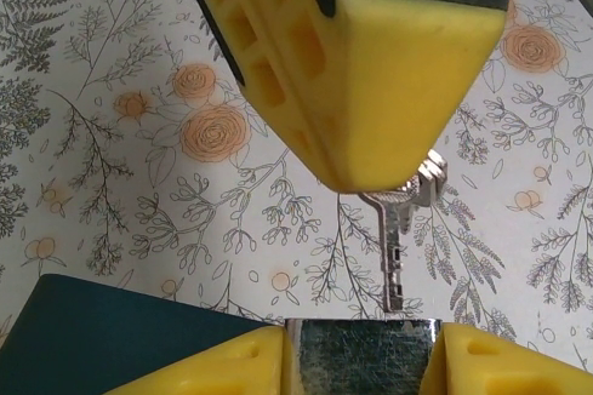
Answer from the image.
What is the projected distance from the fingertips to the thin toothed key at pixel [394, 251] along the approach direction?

About 0.009 m, forward only.

